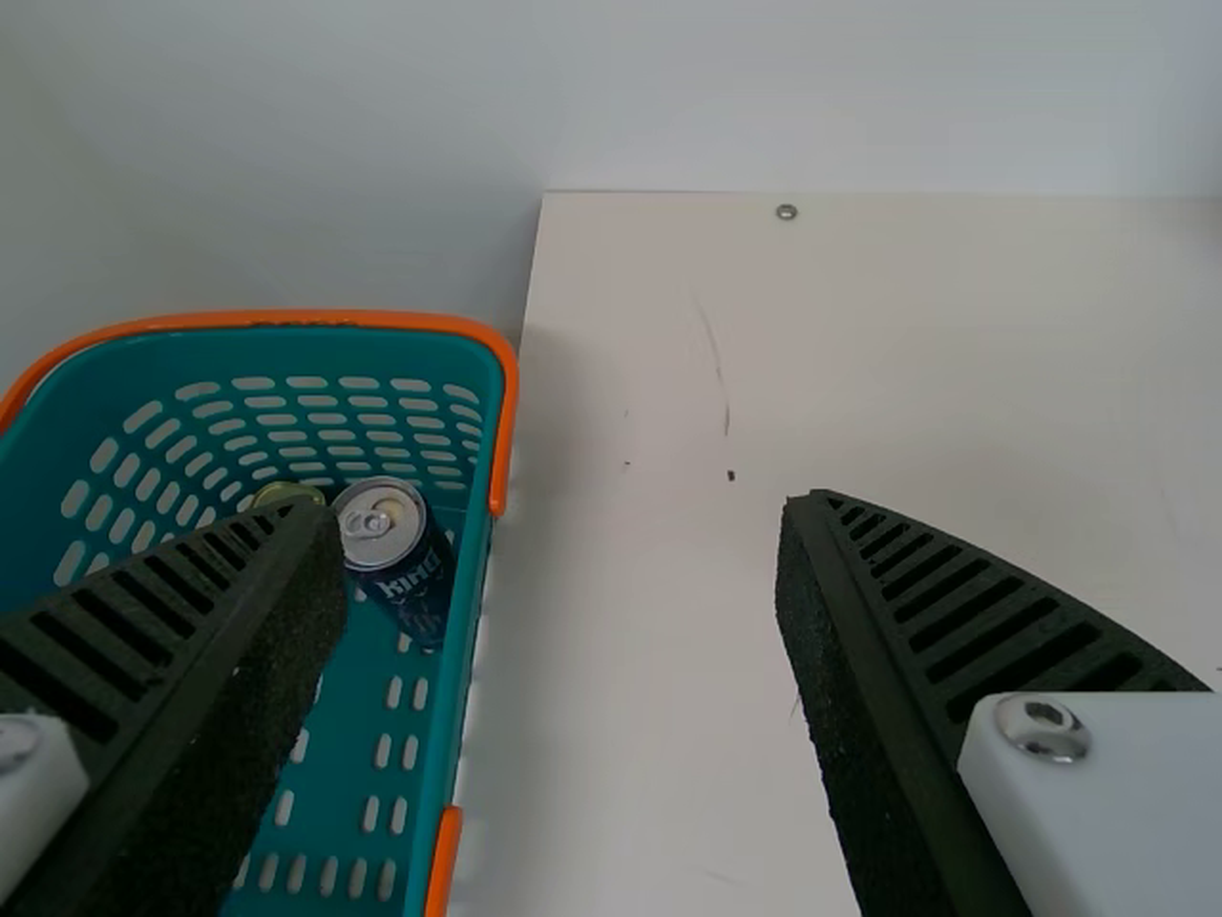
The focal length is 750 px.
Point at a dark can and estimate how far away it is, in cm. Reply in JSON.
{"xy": [396, 549], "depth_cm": 38.5}
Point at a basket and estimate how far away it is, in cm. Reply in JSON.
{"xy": [146, 430], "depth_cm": 45.0}
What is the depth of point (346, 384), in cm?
46.0
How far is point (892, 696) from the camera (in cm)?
7.9
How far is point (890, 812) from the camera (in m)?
0.07
